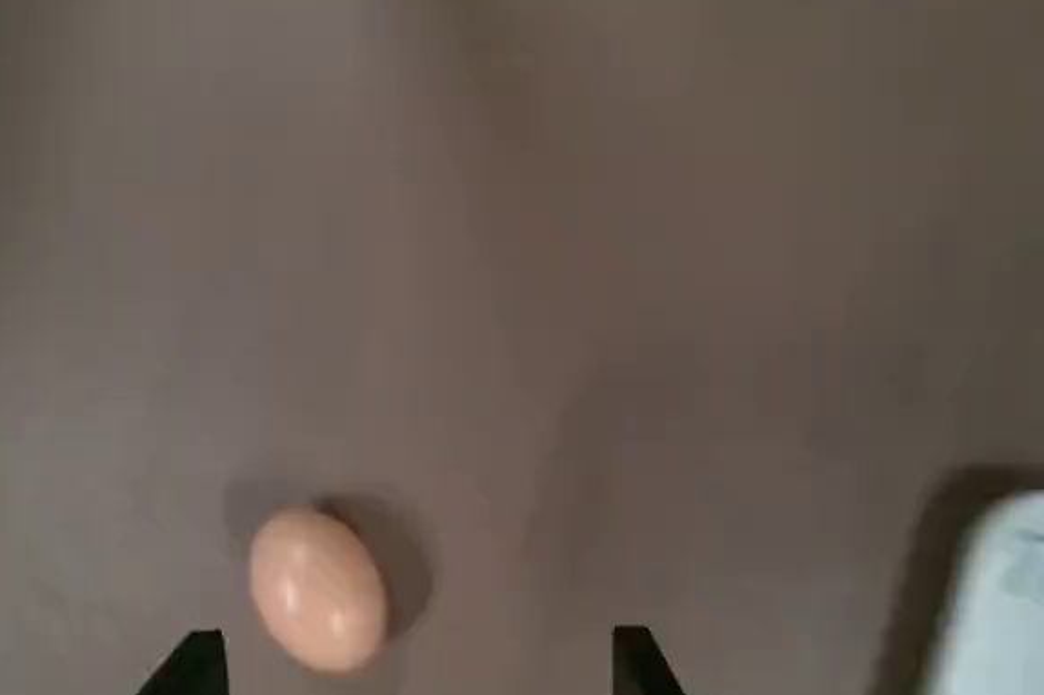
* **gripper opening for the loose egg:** 44 millimeters
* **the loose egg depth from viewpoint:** 235 millimeters
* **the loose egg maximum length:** 62 millimeters
